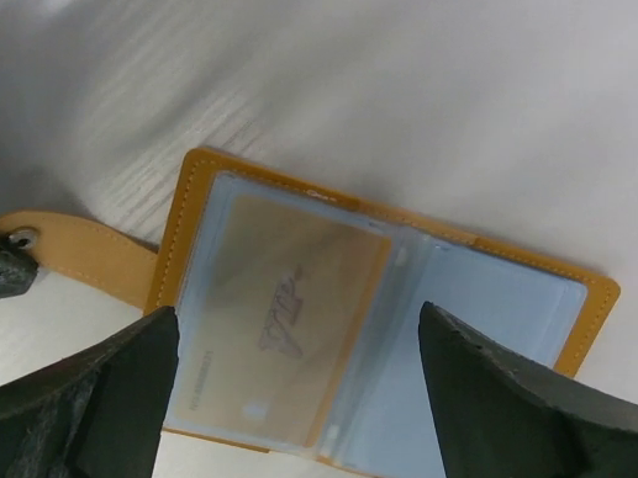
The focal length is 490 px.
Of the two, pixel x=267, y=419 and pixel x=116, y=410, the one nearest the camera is pixel x=116, y=410.
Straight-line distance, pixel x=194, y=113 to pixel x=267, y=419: 11.2 centimetres.
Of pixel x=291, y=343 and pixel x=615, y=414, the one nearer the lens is pixel x=615, y=414.
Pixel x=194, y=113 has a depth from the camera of 15.5 centimetres.
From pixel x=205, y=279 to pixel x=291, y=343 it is 3.7 centimetres.
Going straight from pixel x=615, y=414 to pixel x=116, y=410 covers 9.0 centimetres.
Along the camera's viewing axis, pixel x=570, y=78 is 15.9 centimetres out.
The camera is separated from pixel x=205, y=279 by 16.3 centimetres.
